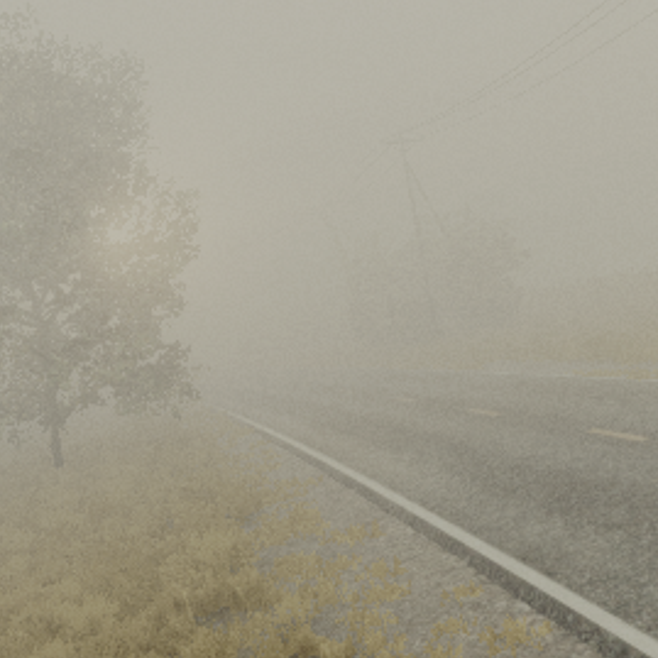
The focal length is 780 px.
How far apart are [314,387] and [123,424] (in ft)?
32.4

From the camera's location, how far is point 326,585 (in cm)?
1011

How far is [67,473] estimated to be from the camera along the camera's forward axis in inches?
905

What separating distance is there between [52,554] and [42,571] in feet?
5.94

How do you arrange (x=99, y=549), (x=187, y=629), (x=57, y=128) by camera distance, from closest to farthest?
(x=187, y=629) < (x=99, y=549) < (x=57, y=128)

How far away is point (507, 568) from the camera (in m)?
9.04

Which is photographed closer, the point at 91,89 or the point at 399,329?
the point at 91,89

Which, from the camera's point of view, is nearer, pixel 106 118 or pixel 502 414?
pixel 502 414

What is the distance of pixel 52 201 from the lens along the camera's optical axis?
21.0 meters

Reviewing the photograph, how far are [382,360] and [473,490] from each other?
28.0 metres

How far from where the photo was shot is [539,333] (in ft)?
105

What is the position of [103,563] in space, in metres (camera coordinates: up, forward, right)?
(-3.33, 11.93, -3.32)

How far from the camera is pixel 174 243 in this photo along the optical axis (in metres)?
23.6

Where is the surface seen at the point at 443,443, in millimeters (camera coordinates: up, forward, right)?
(-2106, 15748, 2173)

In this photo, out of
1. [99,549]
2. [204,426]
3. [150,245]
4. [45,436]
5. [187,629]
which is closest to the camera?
[187,629]

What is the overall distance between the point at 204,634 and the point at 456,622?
2460 mm

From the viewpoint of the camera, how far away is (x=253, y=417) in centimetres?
2828

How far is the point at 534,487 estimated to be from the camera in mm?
11471

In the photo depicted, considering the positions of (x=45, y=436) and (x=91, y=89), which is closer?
(x=91, y=89)

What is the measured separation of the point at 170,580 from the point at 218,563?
0.97 meters
